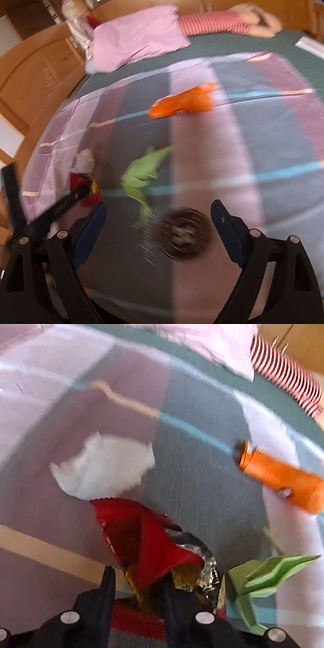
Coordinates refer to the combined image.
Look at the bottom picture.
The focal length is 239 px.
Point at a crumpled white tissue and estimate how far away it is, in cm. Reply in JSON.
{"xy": [103, 467], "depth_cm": 15.8}
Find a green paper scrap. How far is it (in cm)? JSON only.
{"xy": [266, 579], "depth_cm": 14.8}
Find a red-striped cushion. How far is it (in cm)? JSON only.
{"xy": [293, 374], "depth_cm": 65.9}
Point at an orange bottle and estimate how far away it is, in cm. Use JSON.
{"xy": [285, 476], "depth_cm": 25.9}
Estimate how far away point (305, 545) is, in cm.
25.3
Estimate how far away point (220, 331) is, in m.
0.497
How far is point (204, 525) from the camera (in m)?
0.209
